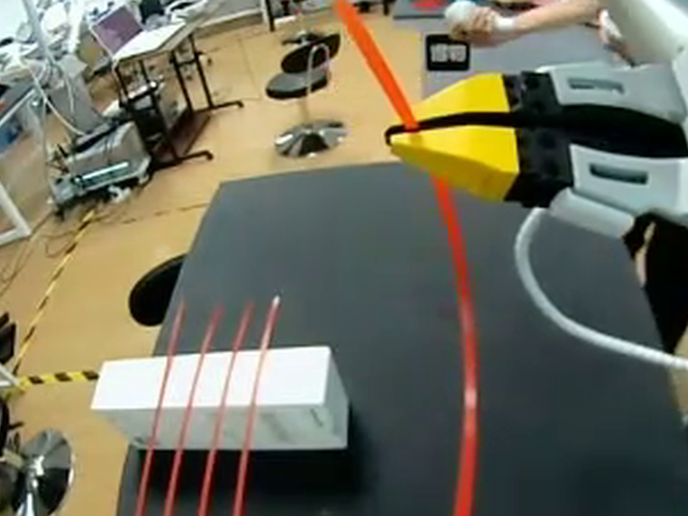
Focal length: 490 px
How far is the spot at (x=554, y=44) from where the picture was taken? about 1.51 metres
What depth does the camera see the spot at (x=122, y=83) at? about 2.32 metres
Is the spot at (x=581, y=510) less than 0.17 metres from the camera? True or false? false
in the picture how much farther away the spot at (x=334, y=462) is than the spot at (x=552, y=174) about 0.32 metres
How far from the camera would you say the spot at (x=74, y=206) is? about 2.70 metres
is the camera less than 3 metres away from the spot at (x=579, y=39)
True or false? true
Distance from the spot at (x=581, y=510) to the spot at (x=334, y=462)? about 0.27 metres
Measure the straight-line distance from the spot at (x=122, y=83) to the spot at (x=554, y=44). about 2.07 metres
